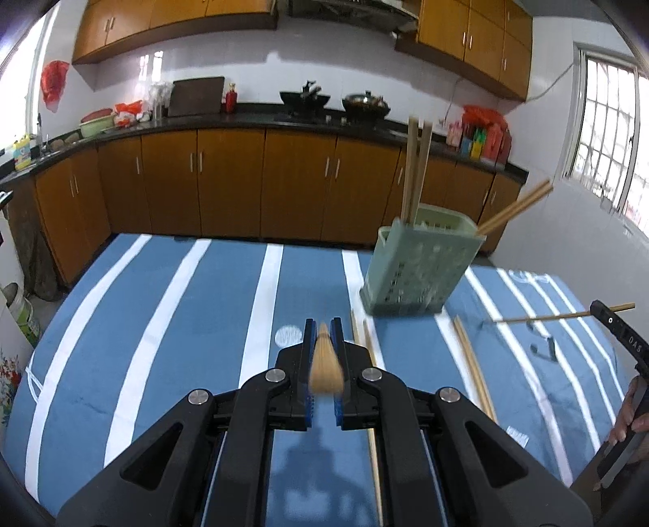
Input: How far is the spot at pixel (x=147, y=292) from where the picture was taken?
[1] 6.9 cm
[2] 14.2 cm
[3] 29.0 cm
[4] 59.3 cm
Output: [3]
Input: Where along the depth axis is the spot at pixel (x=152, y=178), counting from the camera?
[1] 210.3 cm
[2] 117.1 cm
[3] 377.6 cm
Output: [2]
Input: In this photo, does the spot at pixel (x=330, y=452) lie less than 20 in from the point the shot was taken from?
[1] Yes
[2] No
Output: [1]
